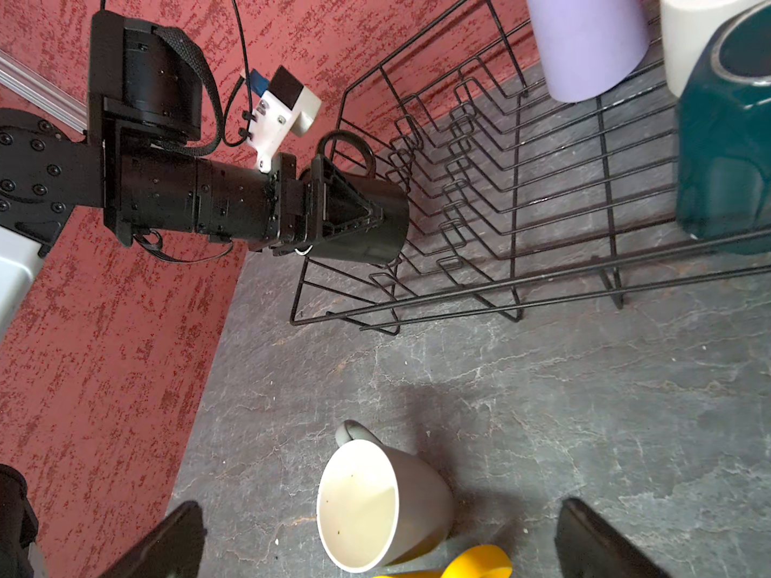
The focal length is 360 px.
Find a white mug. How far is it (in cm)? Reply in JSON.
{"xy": [382, 499], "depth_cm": 32.2}
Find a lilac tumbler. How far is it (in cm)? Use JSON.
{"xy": [591, 34], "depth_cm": 30.7}
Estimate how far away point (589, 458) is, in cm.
26.8
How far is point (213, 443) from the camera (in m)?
0.63
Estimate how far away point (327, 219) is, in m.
0.30
